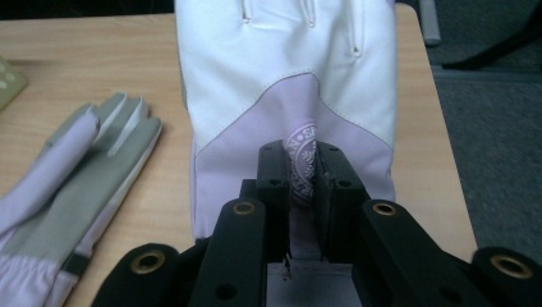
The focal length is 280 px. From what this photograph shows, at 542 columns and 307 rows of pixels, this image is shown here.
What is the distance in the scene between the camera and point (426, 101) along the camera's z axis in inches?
11.08

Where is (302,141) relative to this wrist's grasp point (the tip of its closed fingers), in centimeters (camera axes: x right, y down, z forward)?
(0.1, -1.0, -2.3)

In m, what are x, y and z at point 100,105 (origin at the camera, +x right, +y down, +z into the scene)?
(-0.214, -0.060, 0.347)

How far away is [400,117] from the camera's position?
0.897 feet

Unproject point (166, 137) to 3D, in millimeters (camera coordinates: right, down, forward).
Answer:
(-112, -17, 299)

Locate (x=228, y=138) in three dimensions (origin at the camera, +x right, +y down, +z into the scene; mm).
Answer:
(-15, -5, 99)

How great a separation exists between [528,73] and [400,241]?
1473mm

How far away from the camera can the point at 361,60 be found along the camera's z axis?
4.16 inches

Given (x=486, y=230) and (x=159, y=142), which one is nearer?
(x=159, y=142)

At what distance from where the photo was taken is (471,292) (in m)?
0.046

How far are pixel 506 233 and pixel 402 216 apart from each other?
3.160 feet

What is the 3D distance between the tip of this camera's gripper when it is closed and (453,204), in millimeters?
173

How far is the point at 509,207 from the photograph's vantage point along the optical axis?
2.653 feet

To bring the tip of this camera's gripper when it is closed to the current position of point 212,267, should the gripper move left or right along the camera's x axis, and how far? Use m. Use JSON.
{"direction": "left", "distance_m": 0.019}

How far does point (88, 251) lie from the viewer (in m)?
0.218

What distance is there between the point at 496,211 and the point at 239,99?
0.996m

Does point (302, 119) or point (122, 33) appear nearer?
point (302, 119)

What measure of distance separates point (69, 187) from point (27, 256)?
0.194 feet

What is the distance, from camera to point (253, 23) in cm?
9.7

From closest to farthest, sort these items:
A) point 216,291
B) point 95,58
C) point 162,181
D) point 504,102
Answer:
point 216,291 → point 162,181 → point 95,58 → point 504,102

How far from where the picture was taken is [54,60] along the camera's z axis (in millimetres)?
425

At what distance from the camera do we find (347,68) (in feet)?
0.335

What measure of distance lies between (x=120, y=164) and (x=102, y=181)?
0.021 metres

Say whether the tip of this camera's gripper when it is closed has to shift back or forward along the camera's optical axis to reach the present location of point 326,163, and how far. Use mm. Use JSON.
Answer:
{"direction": "back", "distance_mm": 28}

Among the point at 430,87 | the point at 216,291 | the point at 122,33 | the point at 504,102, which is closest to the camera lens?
the point at 216,291

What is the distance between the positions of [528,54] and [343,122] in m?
1.535

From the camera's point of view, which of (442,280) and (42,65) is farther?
(42,65)
